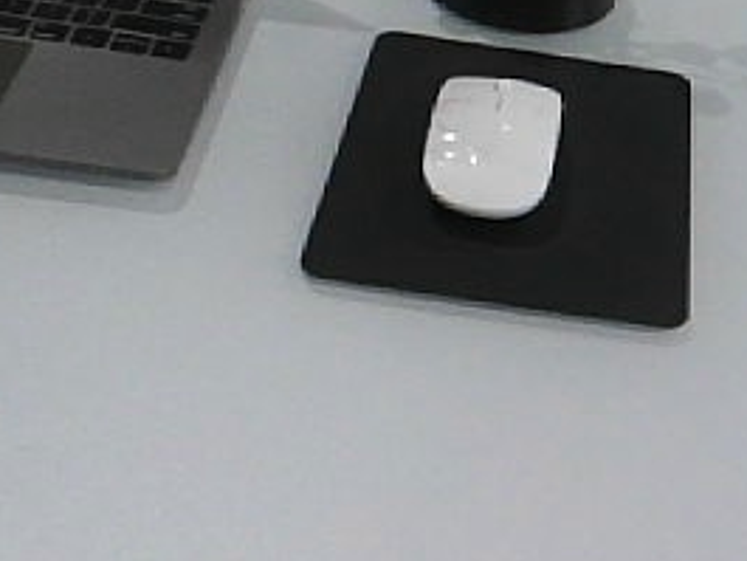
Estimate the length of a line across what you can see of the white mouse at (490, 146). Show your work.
Actual size: about 5.7 cm
Edge pixels: (430, 134), (554, 159)
Size in pixels = sqrt((554 - 430)^2 + (159 - 134)^2) = 126 px
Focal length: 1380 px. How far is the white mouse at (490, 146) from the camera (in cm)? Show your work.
Depth = focal length * actual size / size in pixels = 1380 * 5.7 / 126 = 62.4 cm
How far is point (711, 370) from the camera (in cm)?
56.0
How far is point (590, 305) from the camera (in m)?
0.577
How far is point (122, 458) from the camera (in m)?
0.492
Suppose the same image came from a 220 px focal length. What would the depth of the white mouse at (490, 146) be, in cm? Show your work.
Depth = focal length * actual size / size in pixels = 220 * 5.7 / 126 = 10.0 cm
